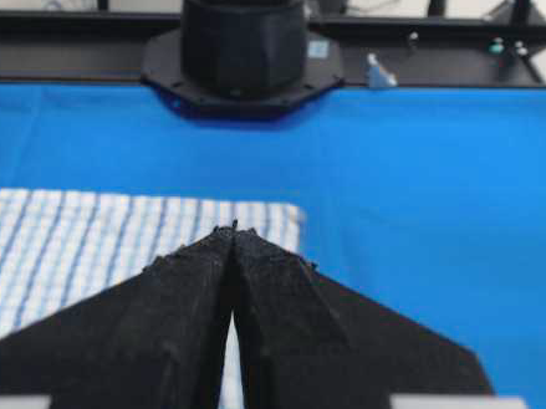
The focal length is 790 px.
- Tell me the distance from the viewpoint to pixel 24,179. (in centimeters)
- Roughly 60.1 centimeters
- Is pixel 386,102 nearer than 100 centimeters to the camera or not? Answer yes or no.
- Yes
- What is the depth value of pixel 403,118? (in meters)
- Roughly 0.717 meters
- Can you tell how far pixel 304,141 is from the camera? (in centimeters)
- Roughly 67.4 centimeters
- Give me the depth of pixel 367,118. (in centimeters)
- Roughly 71.3 centimeters
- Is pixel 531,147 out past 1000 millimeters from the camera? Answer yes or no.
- No
